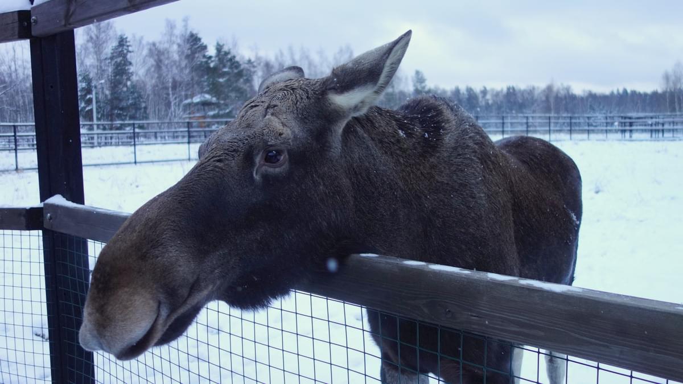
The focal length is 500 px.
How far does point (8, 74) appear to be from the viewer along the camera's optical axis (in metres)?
5.02

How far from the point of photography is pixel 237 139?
214 centimetres

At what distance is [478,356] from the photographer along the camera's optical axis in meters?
2.60

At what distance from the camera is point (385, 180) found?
2.63 m

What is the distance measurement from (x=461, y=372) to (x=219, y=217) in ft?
4.39

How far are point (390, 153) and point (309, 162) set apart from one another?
62 centimetres

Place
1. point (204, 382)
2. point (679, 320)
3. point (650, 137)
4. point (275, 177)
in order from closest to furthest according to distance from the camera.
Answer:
point (679, 320) → point (275, 177) → point (204, 382) → point (650, 137)

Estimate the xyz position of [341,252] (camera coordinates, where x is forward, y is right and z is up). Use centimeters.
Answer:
(230, 0, -28)

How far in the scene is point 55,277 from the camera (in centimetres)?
382

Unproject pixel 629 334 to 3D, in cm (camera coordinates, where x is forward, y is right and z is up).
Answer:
(134, 77, -38)

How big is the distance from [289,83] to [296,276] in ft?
3.27

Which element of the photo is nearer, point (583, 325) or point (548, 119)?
point (583, 325)

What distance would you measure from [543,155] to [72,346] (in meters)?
4.34

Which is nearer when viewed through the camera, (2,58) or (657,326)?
(657,326)

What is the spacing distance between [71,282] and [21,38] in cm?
191

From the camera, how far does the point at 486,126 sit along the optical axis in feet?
107

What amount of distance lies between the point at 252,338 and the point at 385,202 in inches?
143

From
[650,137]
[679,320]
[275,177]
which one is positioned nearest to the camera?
[679,320]

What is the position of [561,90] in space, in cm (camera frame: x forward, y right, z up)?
(4838, 2127, 985)

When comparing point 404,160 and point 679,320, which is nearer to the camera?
point 679,320

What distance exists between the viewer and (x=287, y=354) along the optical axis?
211 inches

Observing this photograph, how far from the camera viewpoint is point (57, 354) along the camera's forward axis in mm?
3840

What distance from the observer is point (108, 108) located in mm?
14367
